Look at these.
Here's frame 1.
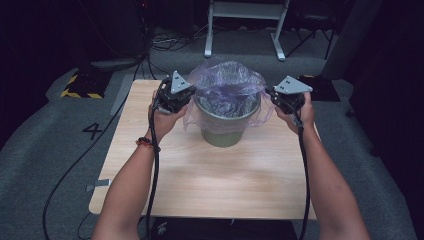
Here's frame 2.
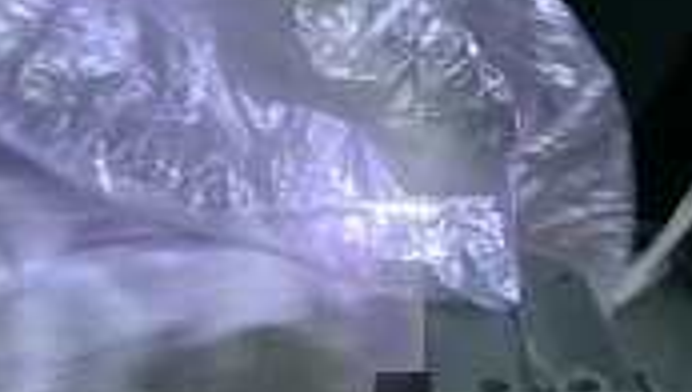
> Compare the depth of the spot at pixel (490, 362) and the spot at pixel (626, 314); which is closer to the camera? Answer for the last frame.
spot at pixel (490, 362)
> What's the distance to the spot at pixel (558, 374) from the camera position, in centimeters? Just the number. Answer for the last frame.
8.3
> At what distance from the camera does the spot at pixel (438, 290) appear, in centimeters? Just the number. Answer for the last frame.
11.7
